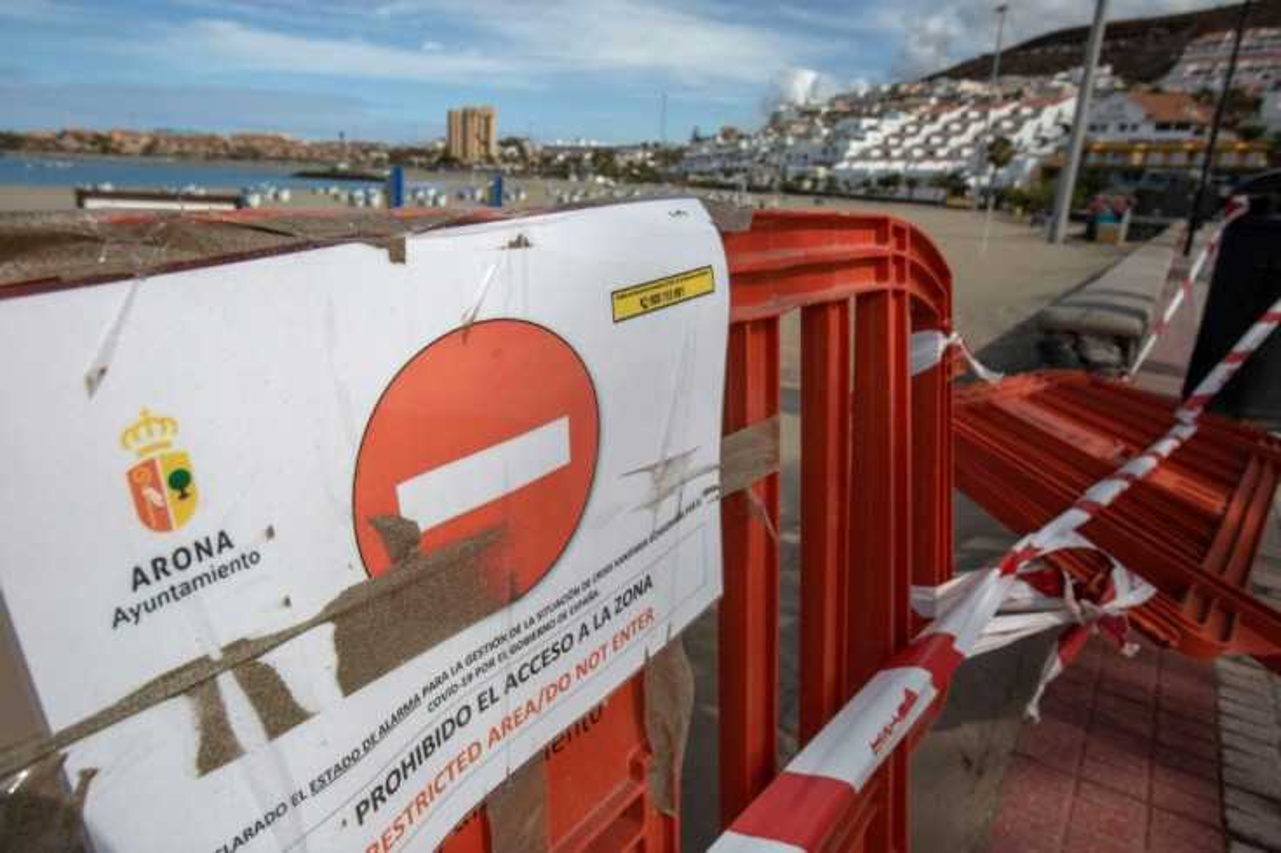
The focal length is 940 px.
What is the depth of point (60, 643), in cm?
77.0
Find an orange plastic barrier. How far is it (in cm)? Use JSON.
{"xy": [839, 479], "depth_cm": 125.0}
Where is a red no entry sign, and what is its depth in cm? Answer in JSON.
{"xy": [482, 446], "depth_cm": 91.2}
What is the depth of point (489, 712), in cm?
94.6
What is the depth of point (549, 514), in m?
0.962
